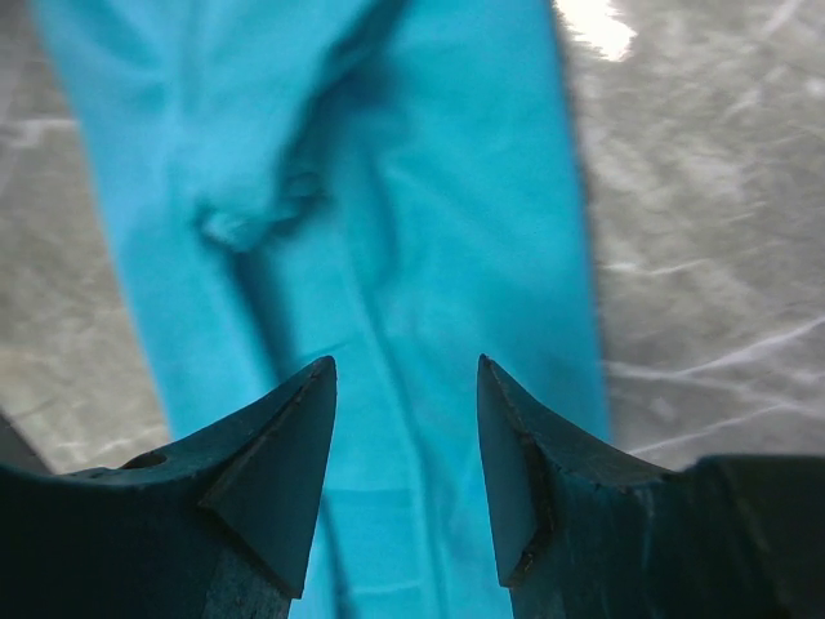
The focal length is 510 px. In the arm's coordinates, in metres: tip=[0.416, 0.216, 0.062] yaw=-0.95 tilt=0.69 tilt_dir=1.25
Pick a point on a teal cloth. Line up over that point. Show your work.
Teal cloth: pixel (339, 179)
Spot straight below the gripper: (462, 321)
Offset right in the image ≈ -0.051 m
Offset up in the image ≈ 0.050 m
Image right, in the arm's axes = (cos(yaw), sin(yaw)) = (cos(-0.95), sin(-0.95)) = (0.582, -0.813)
Image up, in the arm's axes = (-sin(yaw), cos(yaw)) = (0.813, 0.582)
Move = offset right × image right + offset up × image up = -0.051 × (0.582, -0.813) + 0.050 × (0.813, 0.582) = (0.011, 0.071) m
Target = tip + move = (0.416, 0.216) + (0.011, 0.071) = (0.427, 0.287) m
Distance to move = √(0.011² + 0.071²) = 0.072 m
Lined up before the move (within 0.02 m)? 0.072 ≥ 0.02, so no
